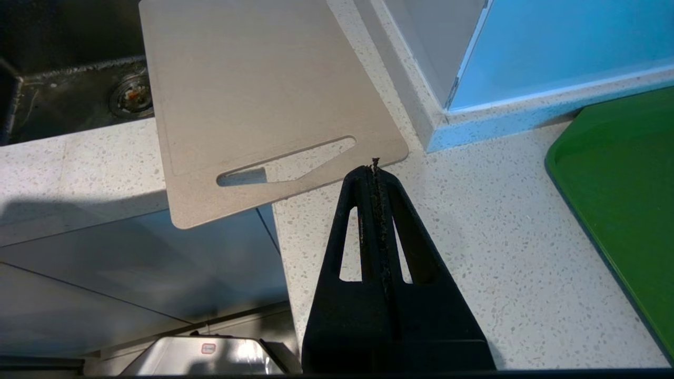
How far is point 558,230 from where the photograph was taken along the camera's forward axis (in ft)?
1.066

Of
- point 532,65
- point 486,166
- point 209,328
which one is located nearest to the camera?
point 532,65

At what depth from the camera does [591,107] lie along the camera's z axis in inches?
14.38

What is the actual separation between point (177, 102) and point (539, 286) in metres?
0.425

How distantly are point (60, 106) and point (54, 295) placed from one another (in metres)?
0.385

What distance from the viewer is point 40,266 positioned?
0.451 m

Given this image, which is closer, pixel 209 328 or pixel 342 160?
pixel 342 160

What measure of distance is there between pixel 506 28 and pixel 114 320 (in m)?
0.950

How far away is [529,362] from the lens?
10.60 inches

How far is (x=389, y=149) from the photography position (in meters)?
0.362

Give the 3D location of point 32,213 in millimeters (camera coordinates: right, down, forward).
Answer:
(-310, 26, 334)

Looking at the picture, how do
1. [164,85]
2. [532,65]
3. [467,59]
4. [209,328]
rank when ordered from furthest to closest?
[209,328]
[164,85]
[532,65]
[467,59]

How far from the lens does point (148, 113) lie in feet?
2.227

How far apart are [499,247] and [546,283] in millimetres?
49

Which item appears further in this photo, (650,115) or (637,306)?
(650,115)

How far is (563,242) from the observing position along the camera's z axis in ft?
1.046

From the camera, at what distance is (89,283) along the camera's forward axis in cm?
54.9

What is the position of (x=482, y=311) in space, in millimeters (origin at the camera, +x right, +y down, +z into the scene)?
(122, 106, 288)

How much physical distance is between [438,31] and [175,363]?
36.87 inches

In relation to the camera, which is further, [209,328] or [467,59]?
[209,328]

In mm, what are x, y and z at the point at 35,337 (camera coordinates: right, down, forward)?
(-674, 330, 732)

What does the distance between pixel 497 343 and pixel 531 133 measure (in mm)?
233

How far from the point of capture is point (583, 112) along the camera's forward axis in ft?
1.191
